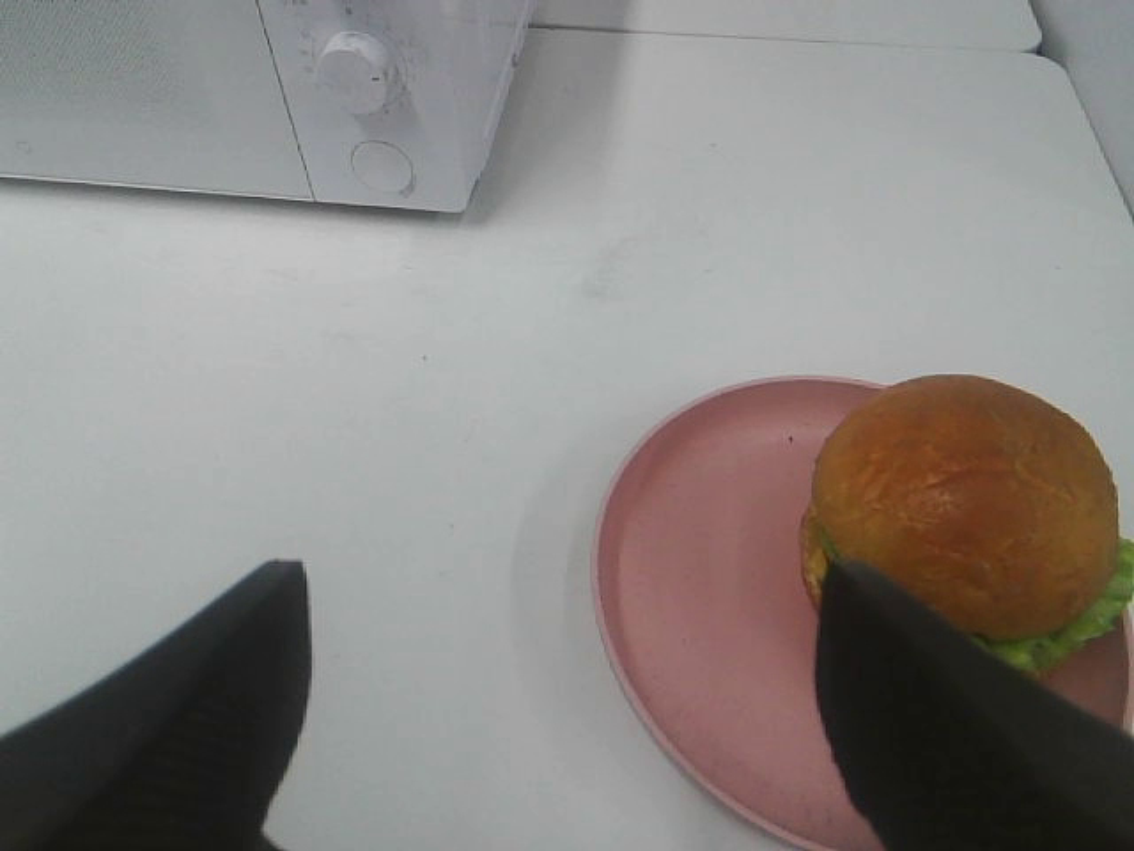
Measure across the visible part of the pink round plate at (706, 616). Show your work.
Real size ~ 18.5 cm
Edges: (734, 389), (737, 813)
Size in the image = sqrt((737 - 734)**2 + (813 - 389)**2) = 424 px
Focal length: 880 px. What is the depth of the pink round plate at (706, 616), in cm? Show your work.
Distance = focal length * real size / size in the image = 880 * 18.5 / 424 = 38.4 cm
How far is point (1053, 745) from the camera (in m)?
0.08
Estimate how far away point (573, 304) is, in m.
0.50
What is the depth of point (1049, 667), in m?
0.32
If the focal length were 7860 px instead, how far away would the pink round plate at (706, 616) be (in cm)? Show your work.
Distance = focal length * real size / size in the image = 7860 * 18.5 / 424 = 342.9 cm
